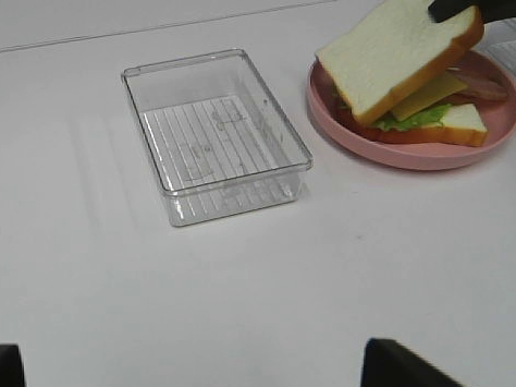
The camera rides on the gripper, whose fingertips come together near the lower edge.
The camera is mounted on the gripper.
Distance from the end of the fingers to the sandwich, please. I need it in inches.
Around 17.3in, I'd say.
